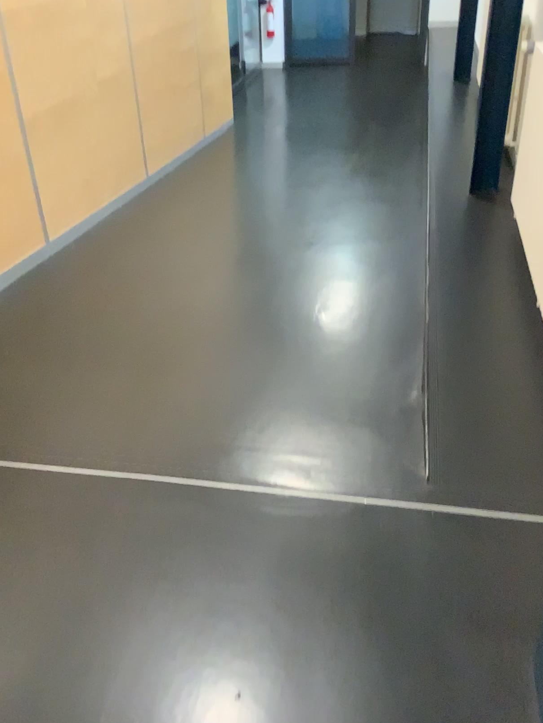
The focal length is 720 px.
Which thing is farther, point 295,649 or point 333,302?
point 333,302

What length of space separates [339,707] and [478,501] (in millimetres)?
735

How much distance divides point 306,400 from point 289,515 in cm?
60

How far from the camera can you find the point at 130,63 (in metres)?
4.97

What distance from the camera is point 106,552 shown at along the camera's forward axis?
186cm

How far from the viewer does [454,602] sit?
1.69 meters

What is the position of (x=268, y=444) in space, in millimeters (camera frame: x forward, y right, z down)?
(2252, -8, 261)

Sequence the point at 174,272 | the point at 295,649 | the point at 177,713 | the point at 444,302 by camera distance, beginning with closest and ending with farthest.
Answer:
the point at 177,713, the point at 295,649, the point at 444,302, the point at 174,272

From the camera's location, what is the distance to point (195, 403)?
249 centimetres

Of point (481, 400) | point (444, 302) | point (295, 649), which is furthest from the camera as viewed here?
point (444, 302)

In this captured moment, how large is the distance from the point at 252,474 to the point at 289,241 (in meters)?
2.19

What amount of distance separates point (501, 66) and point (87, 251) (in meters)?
2.43

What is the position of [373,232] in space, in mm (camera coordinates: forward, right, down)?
(4164, 591, -751)

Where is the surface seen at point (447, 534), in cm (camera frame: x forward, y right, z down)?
(187, 46, 45)

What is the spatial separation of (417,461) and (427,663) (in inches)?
27.4

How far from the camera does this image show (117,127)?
486cm

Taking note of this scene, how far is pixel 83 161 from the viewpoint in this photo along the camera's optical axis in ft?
14.3

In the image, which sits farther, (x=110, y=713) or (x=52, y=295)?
(x=52, y=295)

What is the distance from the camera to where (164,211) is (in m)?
4.72

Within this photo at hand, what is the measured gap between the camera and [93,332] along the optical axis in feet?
9.96

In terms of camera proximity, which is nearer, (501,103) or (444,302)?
(444,302)

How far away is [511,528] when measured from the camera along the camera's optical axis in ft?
6.17

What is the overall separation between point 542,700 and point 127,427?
57.0 inches
